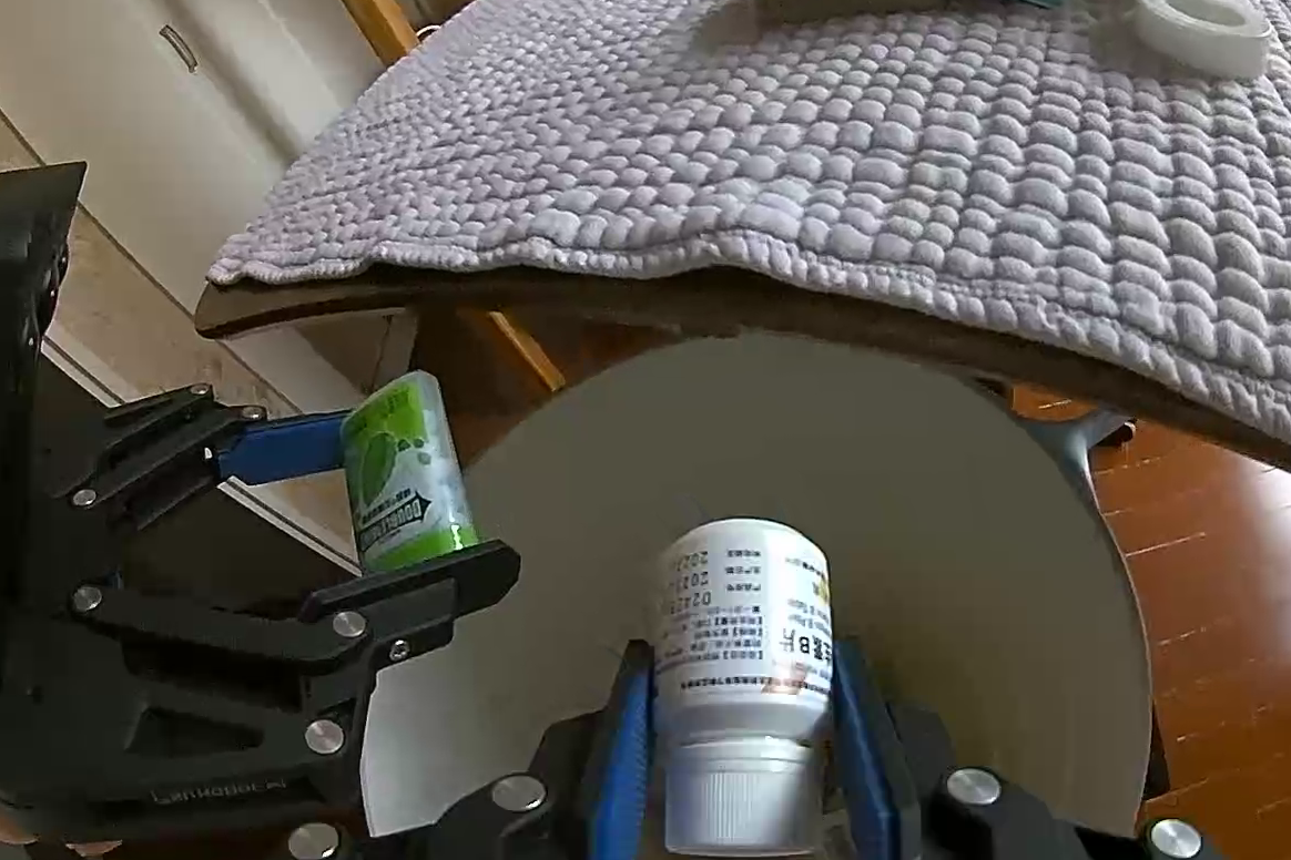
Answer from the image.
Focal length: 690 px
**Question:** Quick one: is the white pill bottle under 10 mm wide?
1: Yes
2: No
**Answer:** 2: No

